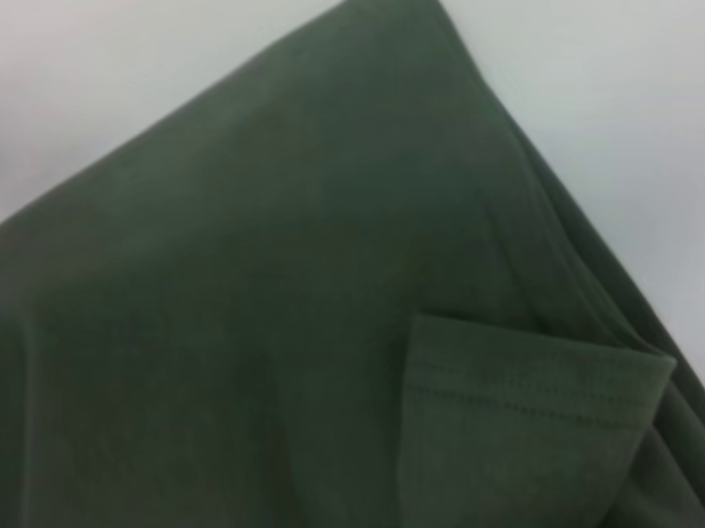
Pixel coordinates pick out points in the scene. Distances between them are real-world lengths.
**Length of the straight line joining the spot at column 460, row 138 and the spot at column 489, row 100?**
1.8 centimeters.

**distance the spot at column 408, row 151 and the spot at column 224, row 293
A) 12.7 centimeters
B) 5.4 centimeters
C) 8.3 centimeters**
C

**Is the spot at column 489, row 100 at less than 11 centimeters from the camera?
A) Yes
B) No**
B

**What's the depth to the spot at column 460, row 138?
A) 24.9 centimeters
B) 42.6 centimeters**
A

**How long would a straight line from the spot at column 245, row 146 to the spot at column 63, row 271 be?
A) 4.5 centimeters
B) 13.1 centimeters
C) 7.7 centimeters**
C

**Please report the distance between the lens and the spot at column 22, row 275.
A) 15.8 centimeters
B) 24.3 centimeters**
B

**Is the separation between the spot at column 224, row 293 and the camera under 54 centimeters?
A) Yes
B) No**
A

